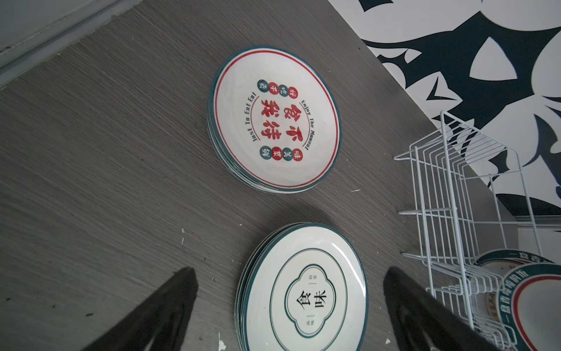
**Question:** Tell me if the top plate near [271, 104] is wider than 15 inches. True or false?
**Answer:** false

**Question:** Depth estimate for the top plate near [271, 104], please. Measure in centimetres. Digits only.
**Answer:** 28.3

